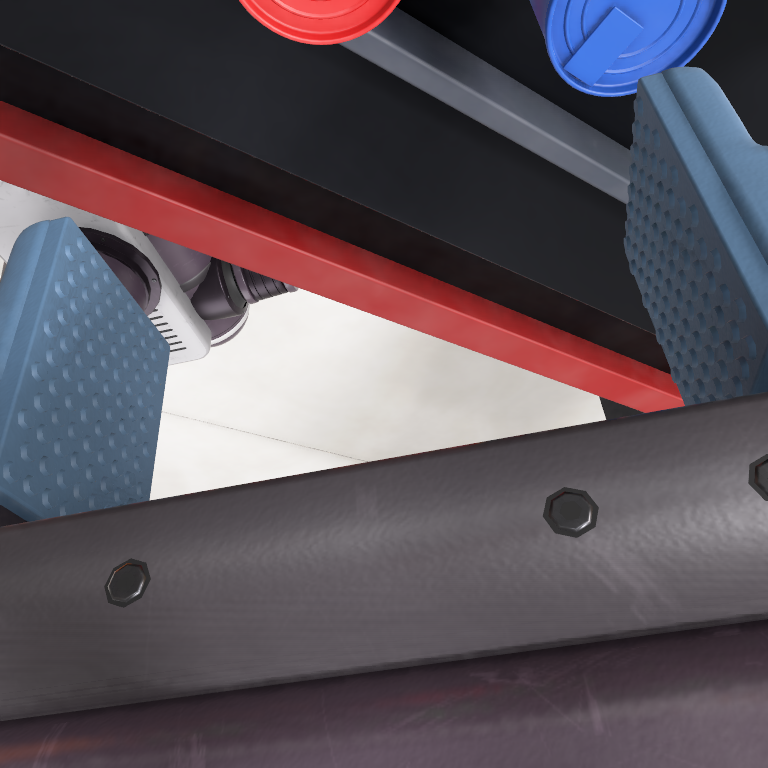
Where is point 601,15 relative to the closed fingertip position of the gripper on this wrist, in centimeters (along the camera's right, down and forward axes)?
(7.4, -9.2, 9.9)

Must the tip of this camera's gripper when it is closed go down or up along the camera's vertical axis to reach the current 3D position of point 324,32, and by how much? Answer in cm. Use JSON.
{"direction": "up", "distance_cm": 8.6}

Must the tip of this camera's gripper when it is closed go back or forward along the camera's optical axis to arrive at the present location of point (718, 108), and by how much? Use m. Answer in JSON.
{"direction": "back", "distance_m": 0.031}

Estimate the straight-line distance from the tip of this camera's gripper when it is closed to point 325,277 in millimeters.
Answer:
315

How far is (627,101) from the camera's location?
365 millimetres

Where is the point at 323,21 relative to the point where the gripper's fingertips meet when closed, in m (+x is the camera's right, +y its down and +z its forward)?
(-0.016, -0.088, 0.094)

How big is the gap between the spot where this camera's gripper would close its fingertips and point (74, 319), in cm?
5.2

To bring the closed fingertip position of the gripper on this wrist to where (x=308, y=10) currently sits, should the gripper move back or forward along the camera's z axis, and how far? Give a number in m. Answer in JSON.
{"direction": "forward", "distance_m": 0.091}

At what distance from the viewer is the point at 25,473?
0.096 meters

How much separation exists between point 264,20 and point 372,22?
34 millimetres

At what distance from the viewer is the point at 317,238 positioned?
435 millimetres

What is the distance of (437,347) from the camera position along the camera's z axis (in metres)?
2.141

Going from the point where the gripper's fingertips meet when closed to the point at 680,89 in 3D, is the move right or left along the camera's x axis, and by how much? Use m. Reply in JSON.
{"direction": "right", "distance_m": 0.047}

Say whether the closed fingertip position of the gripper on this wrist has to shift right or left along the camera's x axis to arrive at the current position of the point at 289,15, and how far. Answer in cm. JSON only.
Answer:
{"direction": "left", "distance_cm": 2.6}

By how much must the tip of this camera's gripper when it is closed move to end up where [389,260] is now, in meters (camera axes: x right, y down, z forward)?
(0.007, -0.055, 0.336)

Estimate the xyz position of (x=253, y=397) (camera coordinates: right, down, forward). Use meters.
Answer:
(-0.427, 0.044, 2.284)

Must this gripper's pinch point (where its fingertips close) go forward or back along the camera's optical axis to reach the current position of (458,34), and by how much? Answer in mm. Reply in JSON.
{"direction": "forward", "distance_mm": 201}

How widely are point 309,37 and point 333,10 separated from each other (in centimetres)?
1.1

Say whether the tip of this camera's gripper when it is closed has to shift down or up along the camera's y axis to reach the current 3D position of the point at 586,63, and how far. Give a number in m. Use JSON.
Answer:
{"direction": "up", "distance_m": 0.082}
